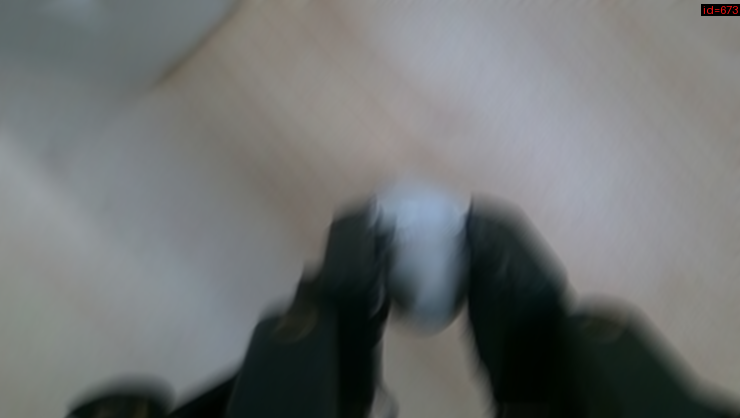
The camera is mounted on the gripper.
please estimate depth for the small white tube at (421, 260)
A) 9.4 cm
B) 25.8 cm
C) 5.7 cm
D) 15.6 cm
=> A
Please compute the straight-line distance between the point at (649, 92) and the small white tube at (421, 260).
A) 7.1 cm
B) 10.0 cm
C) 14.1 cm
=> C
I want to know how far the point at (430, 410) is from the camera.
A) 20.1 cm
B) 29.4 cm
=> A
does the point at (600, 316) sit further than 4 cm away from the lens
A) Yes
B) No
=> A
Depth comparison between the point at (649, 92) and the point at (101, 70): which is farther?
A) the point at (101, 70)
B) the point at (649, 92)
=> B
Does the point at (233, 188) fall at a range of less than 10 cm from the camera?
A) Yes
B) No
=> B
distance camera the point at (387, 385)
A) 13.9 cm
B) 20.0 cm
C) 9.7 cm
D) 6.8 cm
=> B
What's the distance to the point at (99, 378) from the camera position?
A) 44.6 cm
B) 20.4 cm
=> B
